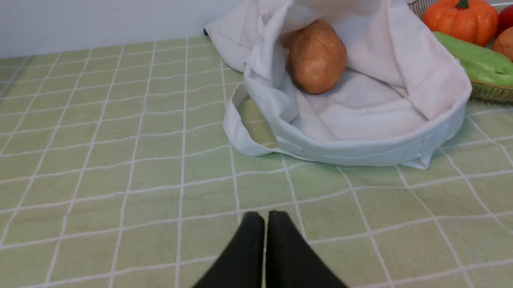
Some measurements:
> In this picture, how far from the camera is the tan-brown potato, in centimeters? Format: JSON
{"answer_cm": 37}
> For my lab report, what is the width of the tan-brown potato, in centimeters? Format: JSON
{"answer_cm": 6}
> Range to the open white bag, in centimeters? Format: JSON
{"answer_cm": 36}
